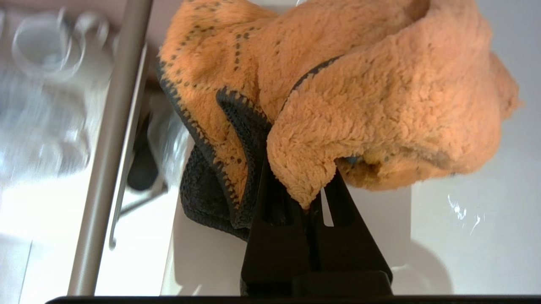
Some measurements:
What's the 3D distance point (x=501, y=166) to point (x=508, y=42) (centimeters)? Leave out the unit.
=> 6.7
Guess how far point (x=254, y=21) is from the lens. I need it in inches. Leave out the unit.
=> 4.2
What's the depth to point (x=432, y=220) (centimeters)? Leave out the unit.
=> 14.4
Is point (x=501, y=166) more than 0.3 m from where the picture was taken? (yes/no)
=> No.
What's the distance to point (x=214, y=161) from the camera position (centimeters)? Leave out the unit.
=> 10.6
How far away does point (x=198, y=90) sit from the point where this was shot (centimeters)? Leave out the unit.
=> 10.3
